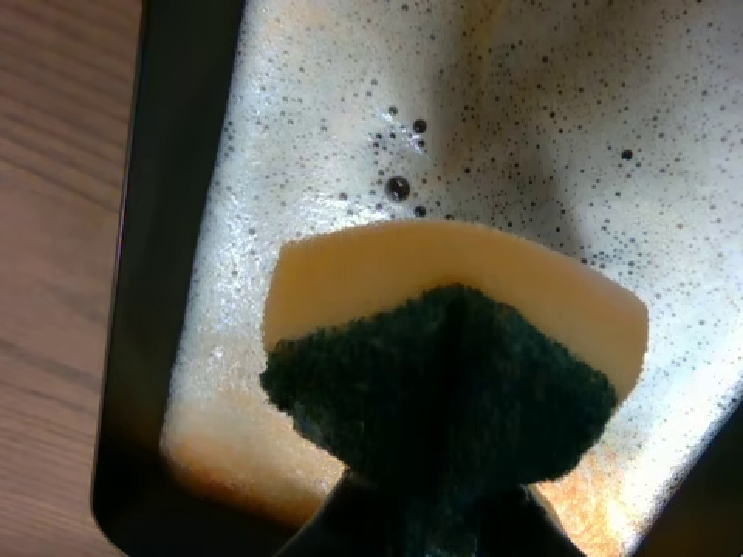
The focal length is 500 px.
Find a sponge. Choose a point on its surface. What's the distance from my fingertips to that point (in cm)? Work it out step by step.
Where the fingertips would meet: pixel (424, 457), depth ≈ 9.5 cm
Sponge: pixel (455, 345), depth ≈ 6.7 cm
Forward = object depth - fingertip depth = 6.7 - 9.5 = -2.8 cm
Right of the fingertips ≈ 0.4 cm
Down from the fingertips ≈ -2.5 cm
Distance = √(forward² + right² + down²) = √((-2.8)² + 0.4² + (-2.5)²) = 3.8 cm
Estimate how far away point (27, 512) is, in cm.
22.0
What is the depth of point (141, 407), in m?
0.161
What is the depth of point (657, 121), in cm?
13.3
